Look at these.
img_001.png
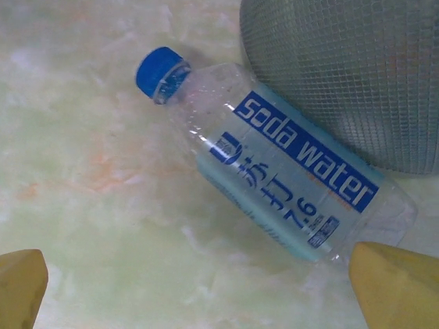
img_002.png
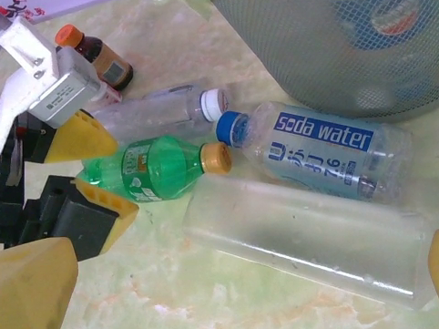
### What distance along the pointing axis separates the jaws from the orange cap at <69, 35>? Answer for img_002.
About 33.9 cm along the axis.

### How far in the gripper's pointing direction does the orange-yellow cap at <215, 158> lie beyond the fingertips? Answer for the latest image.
19.1 cm ahead.

